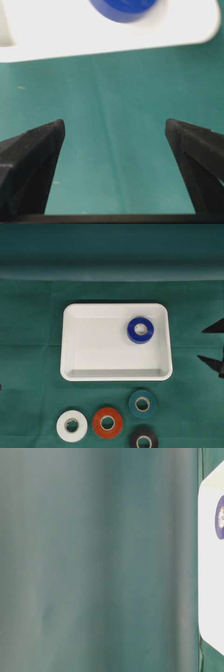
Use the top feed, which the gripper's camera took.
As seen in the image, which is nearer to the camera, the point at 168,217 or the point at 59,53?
the point at 168,217

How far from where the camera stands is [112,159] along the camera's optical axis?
0.869 ft

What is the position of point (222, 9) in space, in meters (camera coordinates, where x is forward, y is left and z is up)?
(0.346, -0.123, 0.114)

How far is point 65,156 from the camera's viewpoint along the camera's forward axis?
0.252m

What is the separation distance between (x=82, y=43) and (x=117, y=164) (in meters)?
0.107

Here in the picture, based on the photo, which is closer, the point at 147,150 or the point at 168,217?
the point at 168,217

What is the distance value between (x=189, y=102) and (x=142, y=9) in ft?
0.331

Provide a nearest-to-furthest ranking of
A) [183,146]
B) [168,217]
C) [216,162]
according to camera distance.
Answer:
[168,217] < [216,162] < [183,146]

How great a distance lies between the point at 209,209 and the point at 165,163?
0.167 m

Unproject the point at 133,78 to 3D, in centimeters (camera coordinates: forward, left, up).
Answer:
(28.9, -2.1, 3.2)

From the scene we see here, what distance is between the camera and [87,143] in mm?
260

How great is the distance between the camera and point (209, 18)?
0.283 metres

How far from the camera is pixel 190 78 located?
0.312m

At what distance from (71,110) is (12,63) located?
0.206 ft

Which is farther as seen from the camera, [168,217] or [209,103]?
[209,103]

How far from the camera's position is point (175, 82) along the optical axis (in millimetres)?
304

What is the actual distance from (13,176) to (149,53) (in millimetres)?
236

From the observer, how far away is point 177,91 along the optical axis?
303mm

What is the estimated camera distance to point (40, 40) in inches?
10.42

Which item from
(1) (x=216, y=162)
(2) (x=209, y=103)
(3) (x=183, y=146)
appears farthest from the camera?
(2) (x=209, y=103)

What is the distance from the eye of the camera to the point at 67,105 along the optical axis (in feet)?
0.858

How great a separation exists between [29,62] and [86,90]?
5.5 cm

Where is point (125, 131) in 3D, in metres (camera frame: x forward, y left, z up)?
(0.275, -0.012, -0.018)
